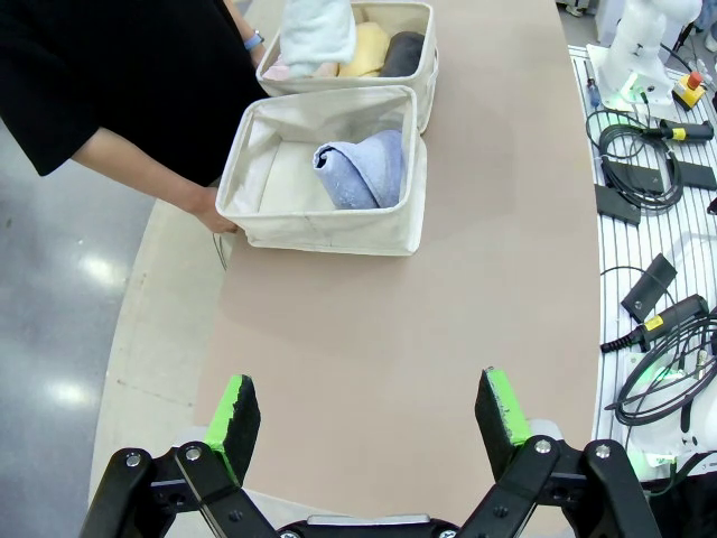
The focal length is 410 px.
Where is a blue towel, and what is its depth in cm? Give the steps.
Position in the image: (360, 174)
Endpoints: (357, 145), (362, 208)
Size in the image = sqrt((362 - 357)^2 + (208 - 145)^2) = 63 px
Real size ≈ 8.3 cm
Distance from the camera = focal length * real size / size in the image = 410 * 8.3 / 63 = 54.0 cm
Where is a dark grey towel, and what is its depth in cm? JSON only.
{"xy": [407, 44], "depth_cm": 64.2}
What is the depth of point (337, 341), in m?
0.586
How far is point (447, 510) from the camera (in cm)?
48.2
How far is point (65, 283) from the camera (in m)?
1.842
